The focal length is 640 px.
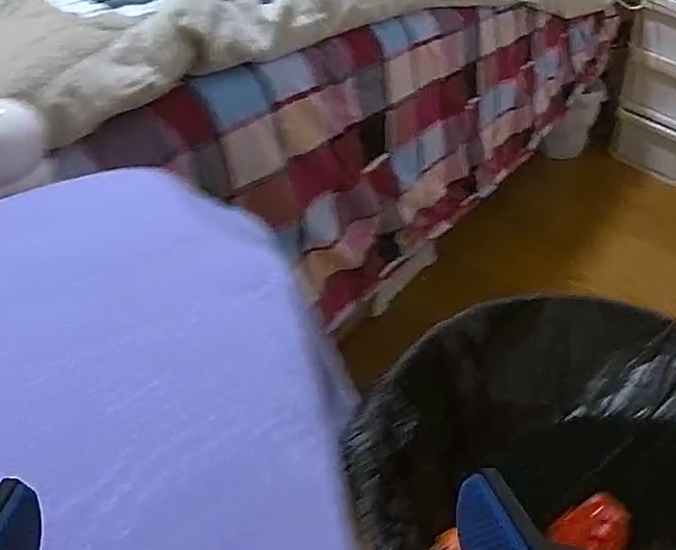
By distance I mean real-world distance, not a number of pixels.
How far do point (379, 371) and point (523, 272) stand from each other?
1.417ft

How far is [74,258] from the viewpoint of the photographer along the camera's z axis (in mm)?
278

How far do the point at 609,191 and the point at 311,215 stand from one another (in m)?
1.21

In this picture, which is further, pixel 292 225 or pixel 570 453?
pixel 292 225

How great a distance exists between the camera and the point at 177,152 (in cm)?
49.6

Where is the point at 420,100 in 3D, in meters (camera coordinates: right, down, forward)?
(0.110, -0.227, 0.805)

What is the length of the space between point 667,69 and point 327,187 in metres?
1.33

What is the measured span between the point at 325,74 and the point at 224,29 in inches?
6.08

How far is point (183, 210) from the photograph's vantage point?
31.2 cm

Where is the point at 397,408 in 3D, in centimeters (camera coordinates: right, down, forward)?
(3.0, 6.5, 30.9)

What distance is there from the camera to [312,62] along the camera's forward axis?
2.007 feet

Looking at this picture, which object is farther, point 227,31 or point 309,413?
point 227,31

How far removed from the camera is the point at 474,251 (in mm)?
1373

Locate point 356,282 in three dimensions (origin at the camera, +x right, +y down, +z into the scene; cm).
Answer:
(2.4, 0.9, 79.5)

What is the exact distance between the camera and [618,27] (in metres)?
1.55

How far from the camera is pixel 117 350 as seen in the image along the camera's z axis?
0.23 meters

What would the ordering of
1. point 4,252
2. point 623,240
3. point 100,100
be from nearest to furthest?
point 4,252, point 100,100, point 623,240

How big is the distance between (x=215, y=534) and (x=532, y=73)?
3.714 feet

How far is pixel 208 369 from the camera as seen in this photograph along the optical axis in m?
0.23

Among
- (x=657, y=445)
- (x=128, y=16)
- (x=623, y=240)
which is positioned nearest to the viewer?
(x=657, y=445)

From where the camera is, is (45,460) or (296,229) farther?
(296,229)

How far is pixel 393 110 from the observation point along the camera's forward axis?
0.76 metres

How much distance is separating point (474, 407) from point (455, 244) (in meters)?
1.04
